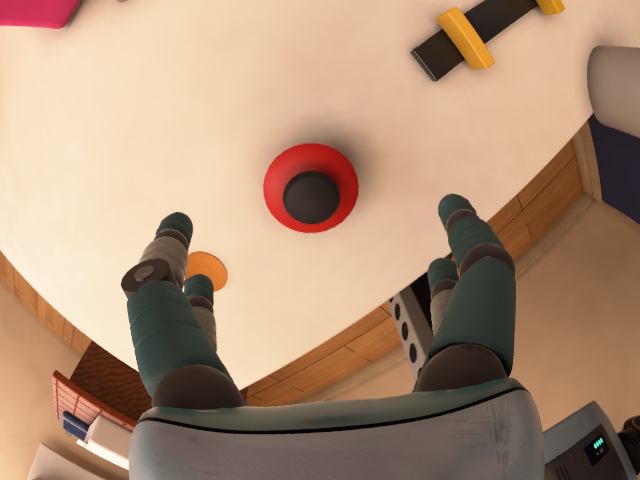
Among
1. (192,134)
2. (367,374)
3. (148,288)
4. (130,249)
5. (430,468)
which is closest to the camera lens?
(430,468)

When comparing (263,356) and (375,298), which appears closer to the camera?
(375,298)

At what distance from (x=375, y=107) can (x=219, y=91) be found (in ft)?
0.446

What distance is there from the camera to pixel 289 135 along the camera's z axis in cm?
21.9

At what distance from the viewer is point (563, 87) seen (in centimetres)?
18.6

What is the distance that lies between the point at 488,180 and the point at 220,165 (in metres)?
0.274

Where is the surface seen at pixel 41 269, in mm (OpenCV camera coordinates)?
(-467, 49, 272)

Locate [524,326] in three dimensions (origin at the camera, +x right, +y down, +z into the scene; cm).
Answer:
(112.0, 47.4, 111.3)

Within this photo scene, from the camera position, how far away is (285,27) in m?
0.171

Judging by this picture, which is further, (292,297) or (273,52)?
(292,297)

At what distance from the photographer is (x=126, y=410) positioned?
0.820m

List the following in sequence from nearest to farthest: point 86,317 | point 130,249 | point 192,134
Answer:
point 192,134
point 130,249
point 86,317

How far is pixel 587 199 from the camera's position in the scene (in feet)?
3.631

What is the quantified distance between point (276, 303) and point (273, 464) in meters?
0.294

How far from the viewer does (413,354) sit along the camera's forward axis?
2.129 feet

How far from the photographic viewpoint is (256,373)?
385mm

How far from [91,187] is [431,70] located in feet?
1.208

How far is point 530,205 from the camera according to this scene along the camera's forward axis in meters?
1.194

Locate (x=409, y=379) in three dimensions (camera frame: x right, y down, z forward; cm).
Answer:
(56.4, 87.9, 146.5)

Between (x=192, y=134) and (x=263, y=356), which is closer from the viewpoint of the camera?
(x=192, y=134)

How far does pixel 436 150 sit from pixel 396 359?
1.696 m

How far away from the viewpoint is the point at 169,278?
0.071 metres

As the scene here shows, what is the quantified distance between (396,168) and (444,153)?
52 mm
